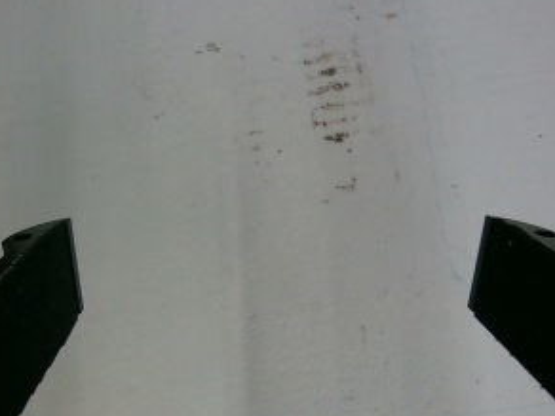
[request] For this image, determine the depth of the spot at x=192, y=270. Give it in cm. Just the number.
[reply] 26.2
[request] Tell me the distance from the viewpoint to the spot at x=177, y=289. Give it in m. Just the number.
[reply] 0.260
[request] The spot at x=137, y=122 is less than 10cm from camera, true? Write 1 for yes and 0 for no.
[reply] 0
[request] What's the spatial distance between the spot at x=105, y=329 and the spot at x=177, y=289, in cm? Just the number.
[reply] 5.2
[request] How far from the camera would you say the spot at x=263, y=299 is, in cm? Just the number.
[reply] 26.8
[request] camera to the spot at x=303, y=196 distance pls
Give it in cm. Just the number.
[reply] 27.7
